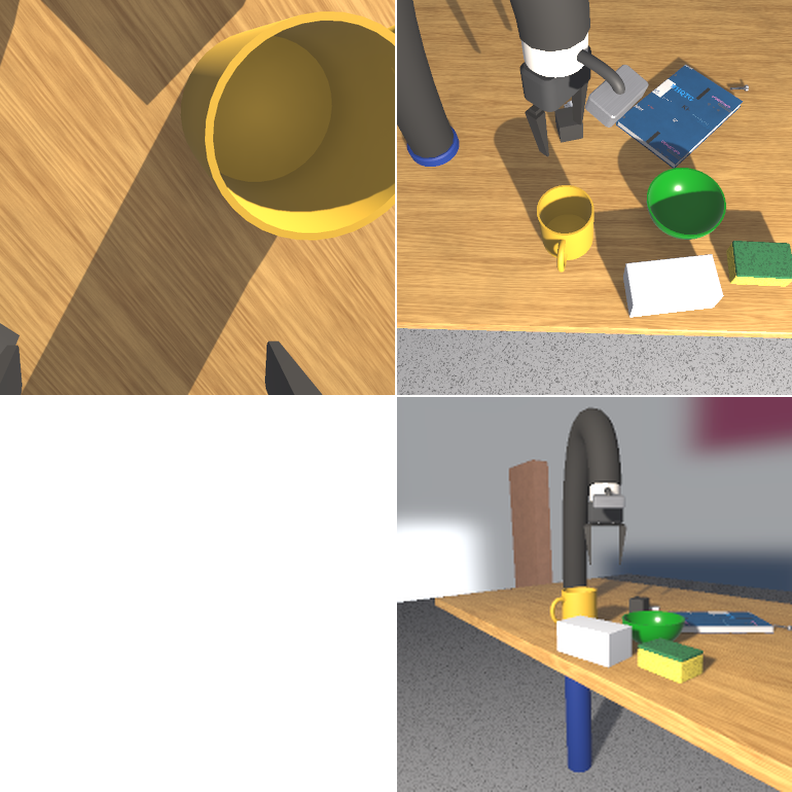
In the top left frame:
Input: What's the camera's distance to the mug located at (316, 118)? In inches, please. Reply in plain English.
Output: About 11.2 inches.
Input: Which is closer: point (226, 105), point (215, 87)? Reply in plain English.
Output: The nearer one is point (215, 87).
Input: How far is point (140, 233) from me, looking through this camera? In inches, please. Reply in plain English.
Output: Somewhere near 11.5 inches.
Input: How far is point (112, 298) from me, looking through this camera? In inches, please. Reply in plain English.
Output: Roughly 11.8 inches from the viewpoint.
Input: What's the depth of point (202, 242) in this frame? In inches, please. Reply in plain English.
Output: That's 11.8 inches.
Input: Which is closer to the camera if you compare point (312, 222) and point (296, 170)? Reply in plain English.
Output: Point (312, 222) is in front.
